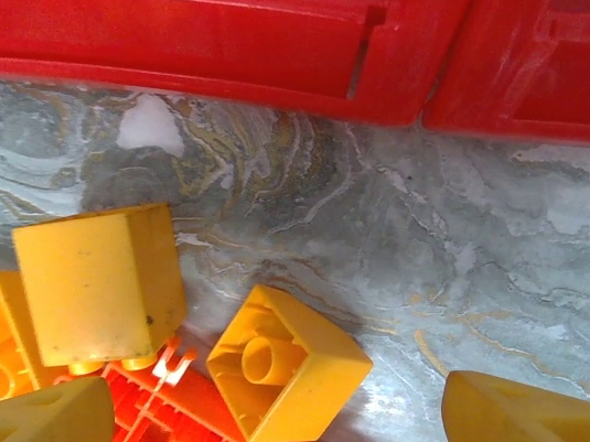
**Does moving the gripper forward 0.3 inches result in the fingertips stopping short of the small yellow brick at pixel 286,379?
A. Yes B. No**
A

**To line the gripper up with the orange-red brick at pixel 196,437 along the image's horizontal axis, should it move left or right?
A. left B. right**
A

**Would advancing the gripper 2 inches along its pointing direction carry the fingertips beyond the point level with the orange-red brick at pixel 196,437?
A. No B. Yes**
B

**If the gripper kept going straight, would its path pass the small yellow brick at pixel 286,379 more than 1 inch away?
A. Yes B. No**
B

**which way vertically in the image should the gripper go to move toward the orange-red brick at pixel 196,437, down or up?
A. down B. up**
A

